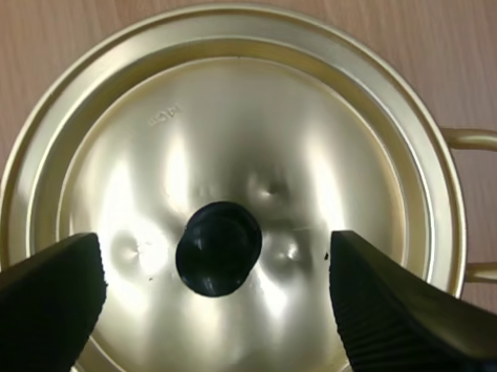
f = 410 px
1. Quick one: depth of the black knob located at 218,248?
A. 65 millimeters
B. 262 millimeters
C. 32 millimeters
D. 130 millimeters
D
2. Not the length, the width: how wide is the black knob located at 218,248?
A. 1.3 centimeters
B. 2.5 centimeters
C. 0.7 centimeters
B
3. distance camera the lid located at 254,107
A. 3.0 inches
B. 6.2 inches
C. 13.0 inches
B
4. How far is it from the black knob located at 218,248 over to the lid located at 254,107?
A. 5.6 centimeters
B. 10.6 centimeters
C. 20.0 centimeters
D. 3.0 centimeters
A
